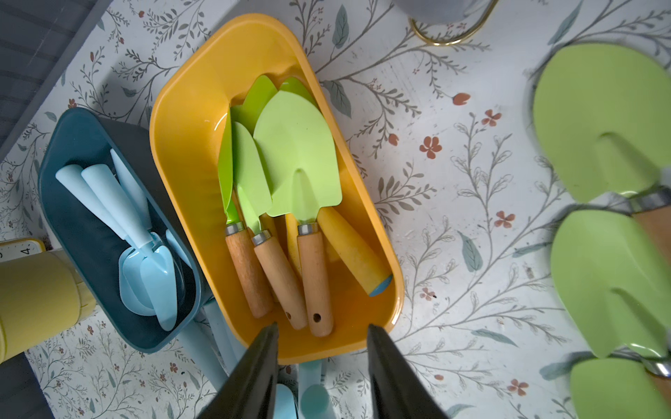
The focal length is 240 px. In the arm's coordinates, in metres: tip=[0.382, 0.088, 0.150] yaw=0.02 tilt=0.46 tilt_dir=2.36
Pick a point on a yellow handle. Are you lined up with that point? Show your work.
Yellow handle: at (371, 271)
Going straight down, the gripper lands at: (366, 260)
Offset right in the image ~ 0.005 m
Offset up in the image ~ -0.006 m
Image right, in the arm's axes = (cos(yaw), sin(yaw)) = (cos(0.02), sin(0.02)) = (1.000, 0.020)
Image up, in the arm's axes = (-sin(yaw), cos(yaw)) = (-0.020, 1.000)
Move = offset right * image right + offset up * image up = 0.005 * (1.000, 0.020) + (-0.006) * (-0.020, 1.000) = (0.005, -0.006) m
New position = tip + move = (0.382, 0.088) + (0.005, -0.006) = (0.387, 0.082) m
Distance to move = sqrt(0.005**2 + (-0.006)**2) = 0.008 m
Lined up (within 0.02 m)? 0.008 < 0.02, so yes
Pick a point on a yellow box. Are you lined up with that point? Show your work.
Yellow box: at (252, 48)
Going straight down, the gripper lands at: (366, 260)
Offset right in the image ~ -0.098 m
Offset up in the image ~ 0.156 m
Image right, in the arm's axes = (cos(yaw), sin(yaw)) = (cos(0.02), sin(0.02)) = (1.000, 0.020)
Image up, in the arm's axes = (-sin(yaw), cos(yaw)) = (-0.020, 1.000)
Move = offset right * image right + offset up * image up = -0.098 * (1.000, 0.020) + 0.156 * (-0.020, 1.000) = (-0.101, 0.154) m
New position = tip + move = (0.382, 0.088) + (-0.101, 0.154) = (0.281, 0.242) m
Distance to move = sqrt((-0.101)**2 + 0.154**2) = 0.184 m
Lined up (within 0.02 m)? 0.184 >= 0.02, so no
